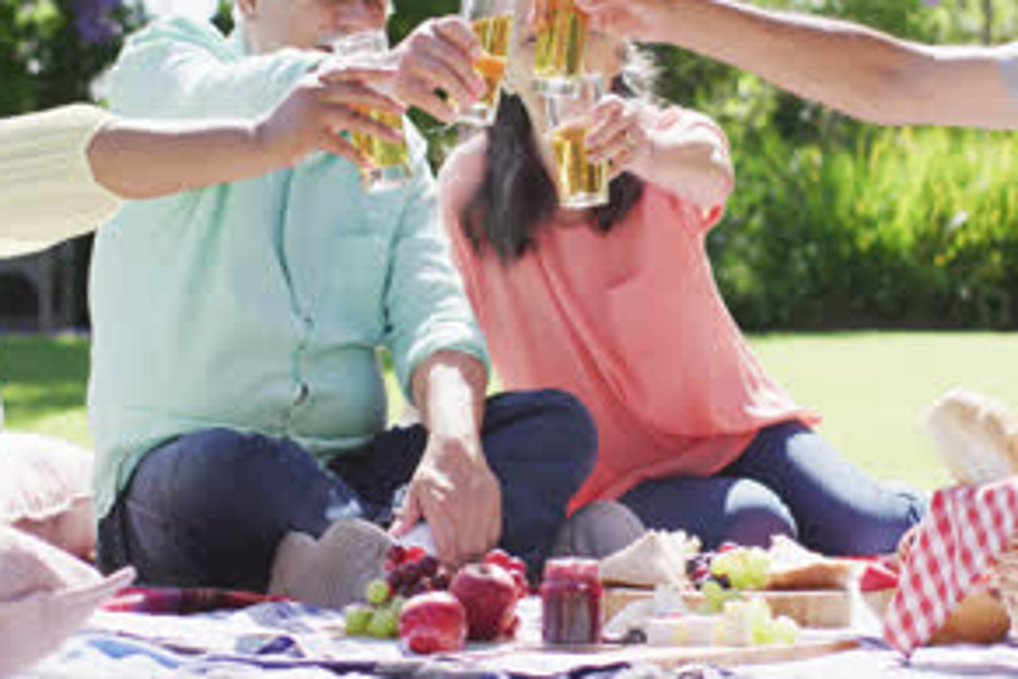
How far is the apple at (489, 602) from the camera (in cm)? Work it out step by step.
Edge pixels: (484, 561), (484, 642)
Actual size ≈ 13.8 cm
Size in pixels = 642 - 561 = 81 px
Focal length ≈ 2010 px
Depth = focal length · actual size / size in pixels = 2010 · 13.8 / 81 = 342.4 cm
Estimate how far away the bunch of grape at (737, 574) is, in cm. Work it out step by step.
Edge pixels: (697, 590), (772, 556)
Actual size ≈ 15.0 cm
Size in pixels = √((772 - 697)² + (590 - 556)²) = 82 px
Depth = focal length · actual size / size in pixels = 2010 · 15.0 / 82 = 367.7 cm
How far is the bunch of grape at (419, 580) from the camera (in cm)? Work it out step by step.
Edge pixels: (344, 611), (517, 615)
Actual size ≈ 30.2 cm
Size in pixels = √((517 - 344)² + (615 - 611)²) = 173 px
Depth = focal length · actual size / size in pixels = 2010 · 30.2 / 173 = 350.9 cm
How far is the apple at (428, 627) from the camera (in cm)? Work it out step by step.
Edge pixels: (397, 622), (467, 623)
Actual size ≈ 11.4 cm
Size in pixels = √((467 - 397)² + (623 - 622)²) = 70 px
Depth = focal length · actual size / size in pixels = 2010 · 11.4 / 70 = 327.3 cm
